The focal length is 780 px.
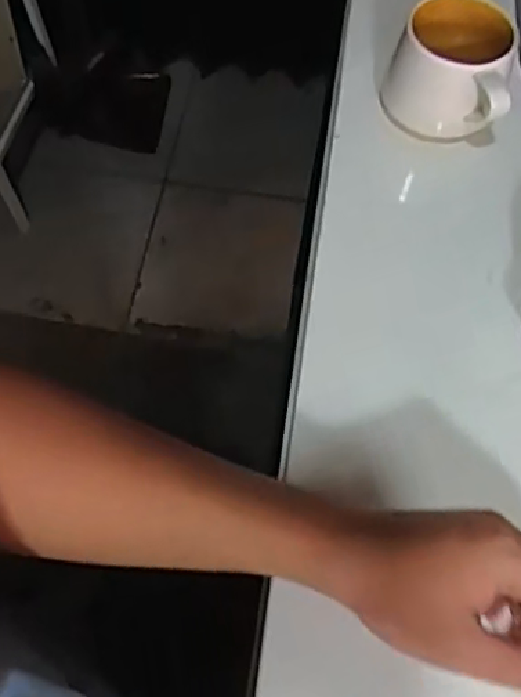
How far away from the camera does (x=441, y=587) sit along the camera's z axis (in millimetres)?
370

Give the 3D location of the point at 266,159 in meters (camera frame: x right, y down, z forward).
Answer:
(0.010, -0.379, 1.563)

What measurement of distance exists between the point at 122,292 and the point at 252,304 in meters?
0.281

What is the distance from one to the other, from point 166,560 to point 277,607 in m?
0.081

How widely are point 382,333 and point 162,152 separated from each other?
1331mm

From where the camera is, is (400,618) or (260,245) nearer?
(400,618)

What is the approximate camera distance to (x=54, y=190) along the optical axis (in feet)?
5.630

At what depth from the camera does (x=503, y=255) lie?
57.0cm

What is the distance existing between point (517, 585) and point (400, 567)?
2.04 inches

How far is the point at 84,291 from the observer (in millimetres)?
1632

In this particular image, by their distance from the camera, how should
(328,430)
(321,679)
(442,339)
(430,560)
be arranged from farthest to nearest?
(442,339)
(328,430)
(321,679)
(430,560)

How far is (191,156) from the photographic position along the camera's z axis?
1.672 m

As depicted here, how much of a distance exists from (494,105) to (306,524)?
0.332 metres

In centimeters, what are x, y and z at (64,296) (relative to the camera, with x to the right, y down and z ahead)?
(-41.5, -11.0, 163.0)

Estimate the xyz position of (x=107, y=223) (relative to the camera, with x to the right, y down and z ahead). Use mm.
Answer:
(-332, -271, 1667)

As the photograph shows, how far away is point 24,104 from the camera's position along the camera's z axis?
164.0 cm

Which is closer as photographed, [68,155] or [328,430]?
[328,430]

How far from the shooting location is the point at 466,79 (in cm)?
55.6

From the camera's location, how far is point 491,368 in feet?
1.718

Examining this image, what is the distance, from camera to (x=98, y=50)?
1.670m

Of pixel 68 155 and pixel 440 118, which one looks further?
pixel 68 155

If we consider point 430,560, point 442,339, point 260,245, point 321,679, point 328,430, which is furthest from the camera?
point 260,245

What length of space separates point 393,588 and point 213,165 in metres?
1.363
